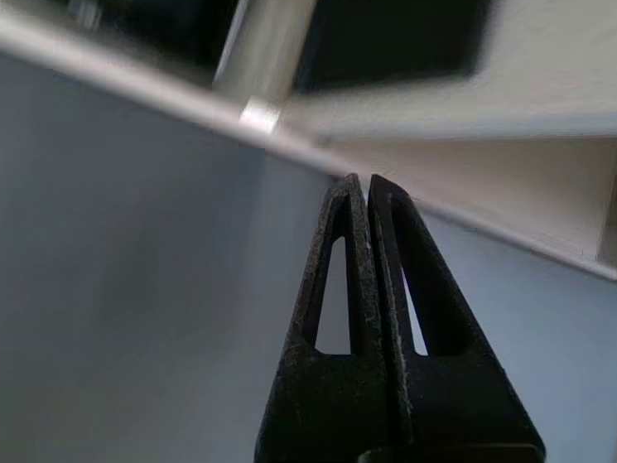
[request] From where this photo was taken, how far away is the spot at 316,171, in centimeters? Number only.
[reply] 55.7
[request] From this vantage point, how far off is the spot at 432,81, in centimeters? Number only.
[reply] 44.2
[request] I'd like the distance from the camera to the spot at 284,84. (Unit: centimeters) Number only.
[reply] 65.2
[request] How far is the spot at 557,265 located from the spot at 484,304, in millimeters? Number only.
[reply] 174
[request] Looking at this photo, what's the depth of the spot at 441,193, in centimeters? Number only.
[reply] 73.3
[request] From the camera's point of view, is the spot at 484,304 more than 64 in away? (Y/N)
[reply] N.
